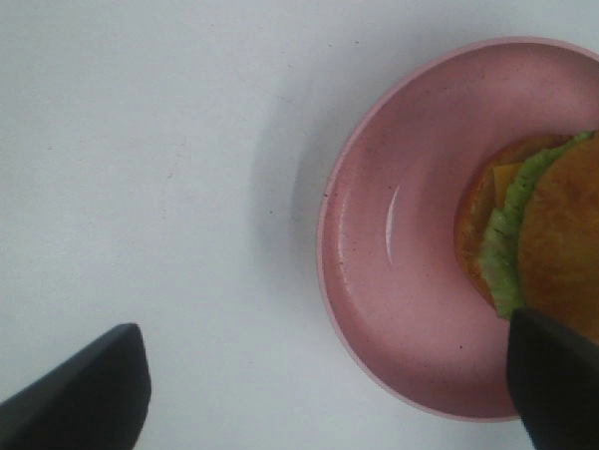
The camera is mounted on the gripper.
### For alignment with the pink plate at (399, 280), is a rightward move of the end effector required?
yep

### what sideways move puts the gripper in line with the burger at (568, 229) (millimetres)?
103 mm right

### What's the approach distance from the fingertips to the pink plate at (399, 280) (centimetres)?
13.4 cm

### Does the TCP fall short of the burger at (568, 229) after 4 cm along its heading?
yep

